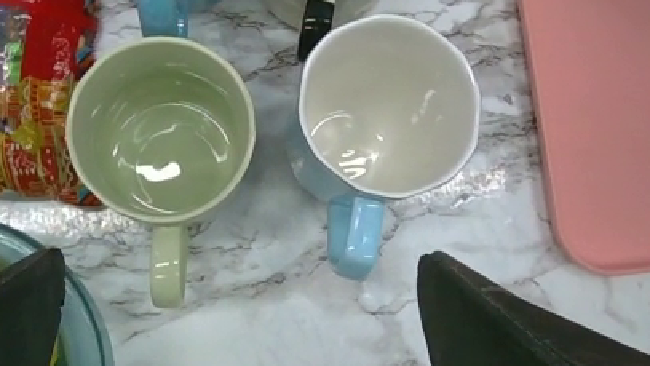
Prompt: Toward which side of the frame must the handle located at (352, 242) be moved to get to the green cup? Say left or right.
Response: left

Prompt: Which direction in the image, down or up, should the handle be moved toward the green cup?
Response: up

